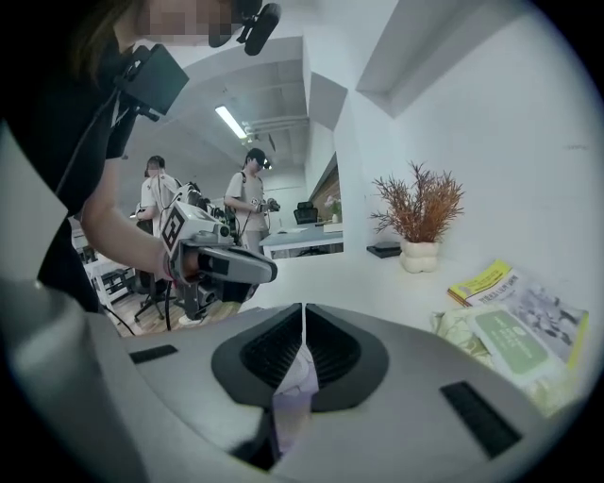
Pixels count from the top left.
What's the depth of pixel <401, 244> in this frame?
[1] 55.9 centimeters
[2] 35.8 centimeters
2
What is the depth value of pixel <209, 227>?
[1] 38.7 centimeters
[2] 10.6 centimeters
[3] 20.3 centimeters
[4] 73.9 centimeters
3
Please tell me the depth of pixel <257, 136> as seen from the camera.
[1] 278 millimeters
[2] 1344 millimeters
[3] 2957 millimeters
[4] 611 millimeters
3
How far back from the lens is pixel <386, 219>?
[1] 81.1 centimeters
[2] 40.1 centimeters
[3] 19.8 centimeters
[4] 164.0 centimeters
2
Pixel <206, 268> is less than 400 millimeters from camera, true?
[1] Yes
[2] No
1
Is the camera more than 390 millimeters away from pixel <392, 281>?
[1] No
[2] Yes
1
